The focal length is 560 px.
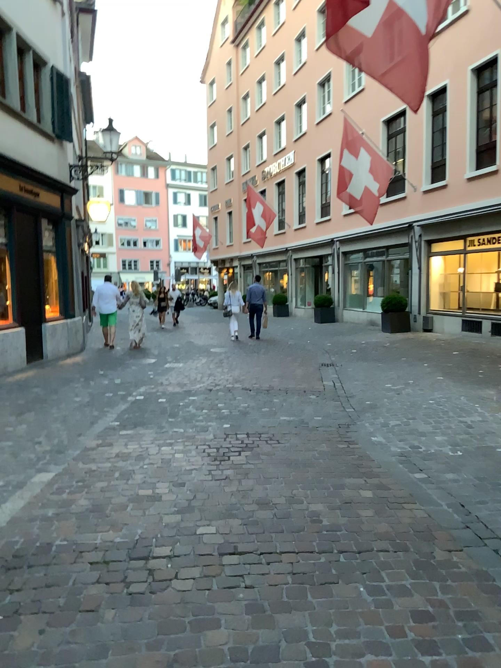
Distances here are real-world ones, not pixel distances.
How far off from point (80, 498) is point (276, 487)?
4.25 feet

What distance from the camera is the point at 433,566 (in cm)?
270

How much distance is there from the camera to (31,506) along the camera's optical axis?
3.57 metres

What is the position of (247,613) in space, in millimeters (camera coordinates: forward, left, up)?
(2299, 6, -1182)

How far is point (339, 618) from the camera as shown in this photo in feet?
7.43

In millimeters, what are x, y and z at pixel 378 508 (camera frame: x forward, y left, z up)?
(3410, -789, -1115)

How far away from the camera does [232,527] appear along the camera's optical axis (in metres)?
3.16

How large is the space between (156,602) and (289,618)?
58 cm

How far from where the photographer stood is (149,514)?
11.1 ft

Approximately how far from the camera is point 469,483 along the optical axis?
3848 mm

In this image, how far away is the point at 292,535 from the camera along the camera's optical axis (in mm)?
3045

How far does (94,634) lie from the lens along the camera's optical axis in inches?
87.0

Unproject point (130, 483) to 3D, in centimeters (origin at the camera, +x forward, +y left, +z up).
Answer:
(391, 83, -109)

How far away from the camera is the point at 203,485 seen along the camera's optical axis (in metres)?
3.84
